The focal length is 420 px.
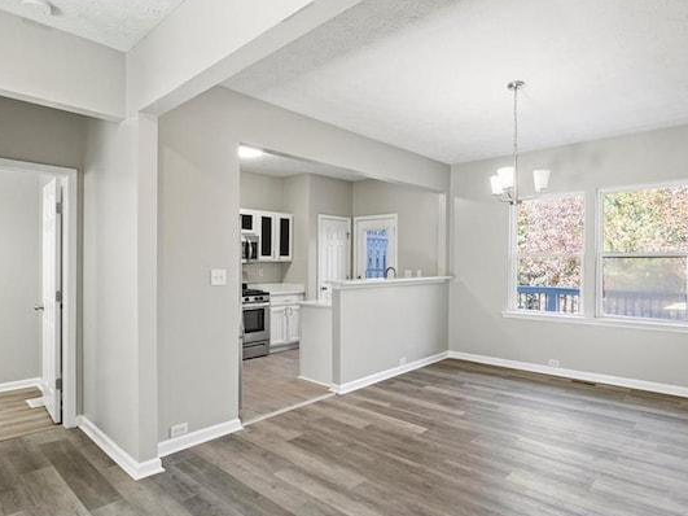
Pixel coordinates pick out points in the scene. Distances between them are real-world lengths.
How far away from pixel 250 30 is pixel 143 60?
3.91ft

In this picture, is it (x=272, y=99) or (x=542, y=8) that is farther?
(x=272, y=99)

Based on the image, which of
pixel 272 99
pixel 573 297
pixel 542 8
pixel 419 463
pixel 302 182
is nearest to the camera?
pixel 542 8

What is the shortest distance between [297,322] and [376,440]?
11.9 feet

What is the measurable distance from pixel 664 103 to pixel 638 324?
228 cm

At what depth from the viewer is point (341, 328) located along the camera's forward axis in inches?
176

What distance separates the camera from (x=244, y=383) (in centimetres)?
483

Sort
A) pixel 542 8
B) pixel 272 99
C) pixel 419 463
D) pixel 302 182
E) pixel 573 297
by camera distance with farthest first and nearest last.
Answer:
1. pixel 302 182
2. pixel 573 297
3. pixel 272 99
4. pixel 419 463
5. pixel 542 8

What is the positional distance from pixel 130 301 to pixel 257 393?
6.54 ft

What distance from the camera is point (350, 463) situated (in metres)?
2.93

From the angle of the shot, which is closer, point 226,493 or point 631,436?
point 226,493

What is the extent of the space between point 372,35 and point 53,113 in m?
2.62

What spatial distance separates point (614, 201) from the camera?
4.68 m

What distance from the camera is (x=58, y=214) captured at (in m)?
3.76

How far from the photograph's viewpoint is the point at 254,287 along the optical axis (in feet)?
22.7

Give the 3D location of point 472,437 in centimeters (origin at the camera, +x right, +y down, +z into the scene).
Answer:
(103, 143, 330)

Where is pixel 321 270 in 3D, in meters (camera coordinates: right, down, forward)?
(-0.35, 0.21, 7.02)

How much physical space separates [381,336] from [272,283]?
9.22 feet

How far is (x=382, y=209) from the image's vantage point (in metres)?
7.01

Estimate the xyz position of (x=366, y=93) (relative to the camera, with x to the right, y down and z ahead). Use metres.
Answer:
(0.19, -1.38, 3.58)

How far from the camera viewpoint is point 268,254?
266 inches

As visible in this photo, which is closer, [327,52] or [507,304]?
[327,52]

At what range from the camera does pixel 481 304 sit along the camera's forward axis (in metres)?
5.70
